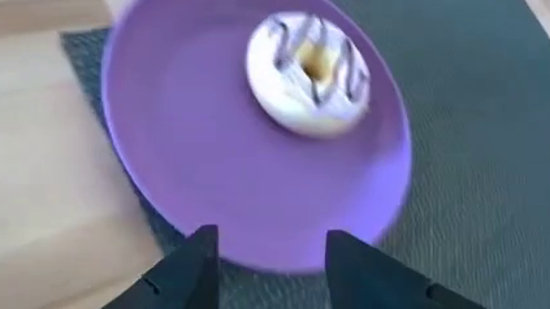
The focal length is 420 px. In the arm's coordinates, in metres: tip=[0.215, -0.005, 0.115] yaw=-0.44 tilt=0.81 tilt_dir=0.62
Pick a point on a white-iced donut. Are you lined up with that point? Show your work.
White-iced donut: pixel (304, 60)
Where the gripper would land if lowered straight down: (152, 280)
Error right in the image ≈ 0.075 m
Error up in the image ≈ 0.130 m
Image right, in the arm's axes = (cos(yaw), sin(yaw)) = (cos(-0.44), sin(-0.44)) = (0.905, -0.426)
Image up, in the arm's axes = (-sin(yaw), cos(yaw)) = (0.426, 0.905)
Move = error right * image right + error up * image up = 0.075 * (0.905, -0.426) + 0.130 * (0.426, 0.905) = (0.123, 0.086) m
Target = tip + move = (0.215, -0.005) + (0.123, 0.086) = (0.338, 0.081) m
Distance to move = sqrt(0.123^2 + 0.086^2) = 0.150 m
Lined up (within 0.02 m)? 0.150 >= 0.02, so no
